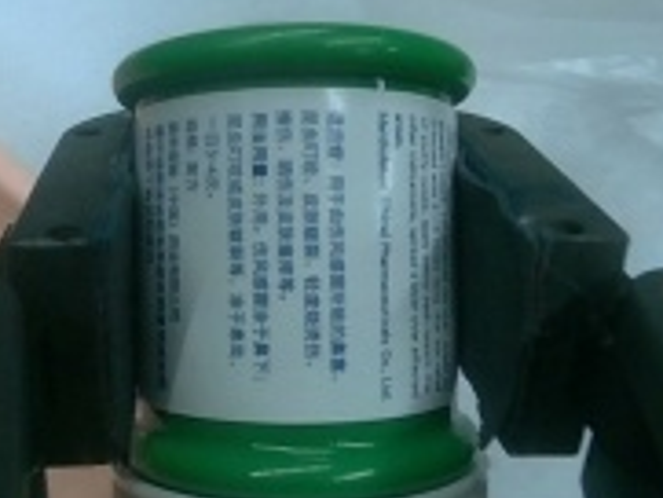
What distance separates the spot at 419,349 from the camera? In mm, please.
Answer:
94 mm.
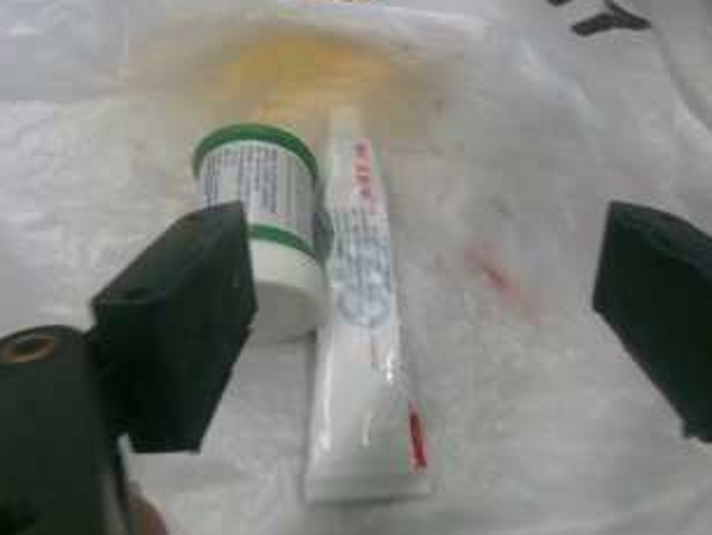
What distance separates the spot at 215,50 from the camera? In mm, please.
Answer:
217 mm.
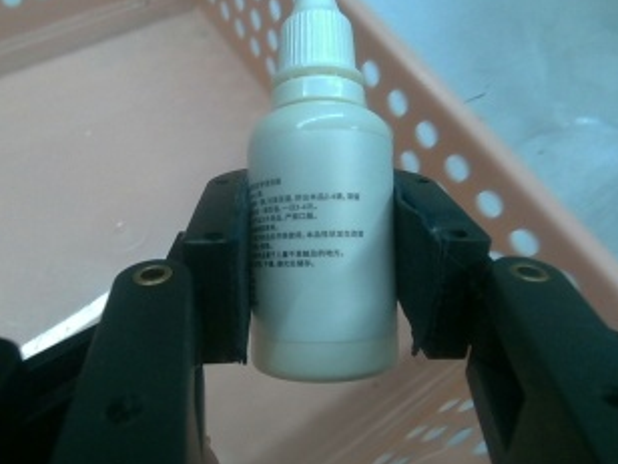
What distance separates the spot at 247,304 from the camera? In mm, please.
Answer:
94 mm.
